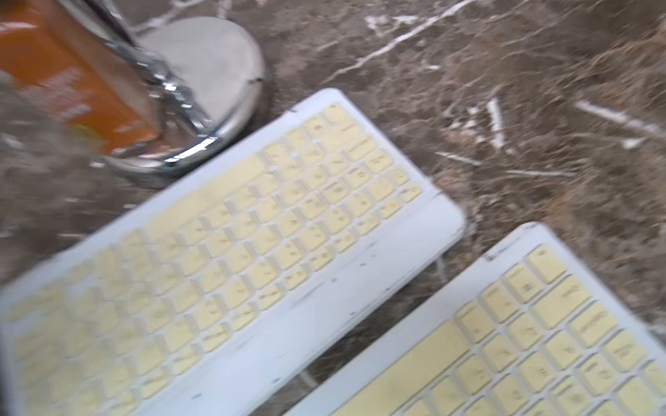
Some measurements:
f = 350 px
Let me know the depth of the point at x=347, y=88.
277 millimeters
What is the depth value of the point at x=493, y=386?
153 millimeters
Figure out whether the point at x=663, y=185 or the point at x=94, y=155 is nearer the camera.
the point at x=663, y=185
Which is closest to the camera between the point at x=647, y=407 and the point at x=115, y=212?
the point at x=647, y=407
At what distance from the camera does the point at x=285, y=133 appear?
268 millimeters
